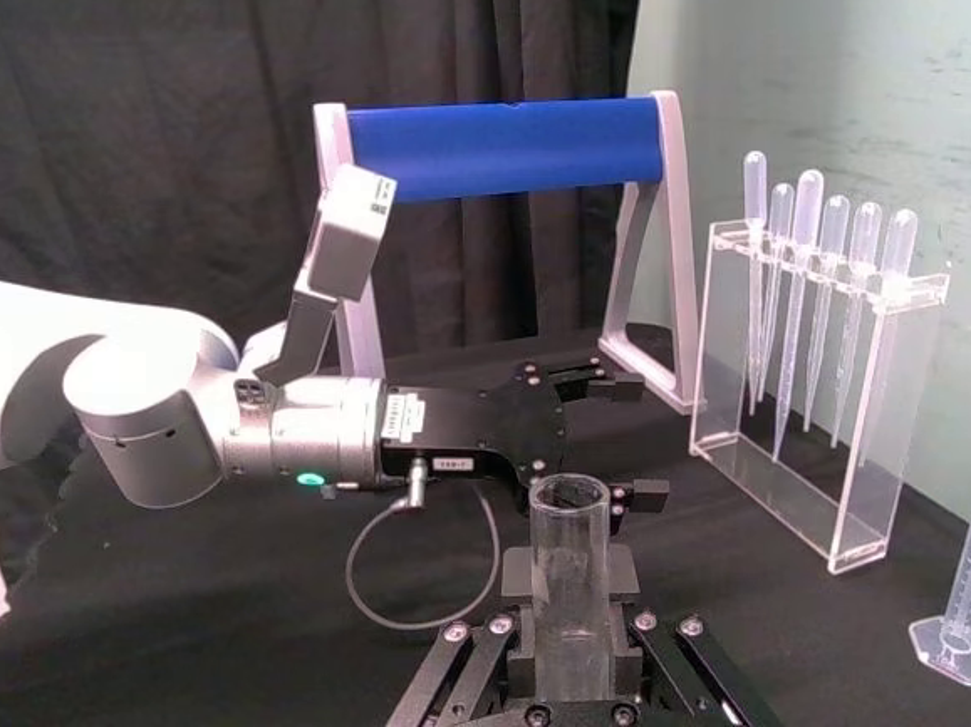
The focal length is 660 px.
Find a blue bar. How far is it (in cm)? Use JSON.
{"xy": [451, 149], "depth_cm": 51.1}
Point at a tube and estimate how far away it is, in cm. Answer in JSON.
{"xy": [567, 535], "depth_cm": 14.2}
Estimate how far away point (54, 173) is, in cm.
109.6
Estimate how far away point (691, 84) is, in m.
1.223
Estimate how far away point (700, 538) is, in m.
0.458
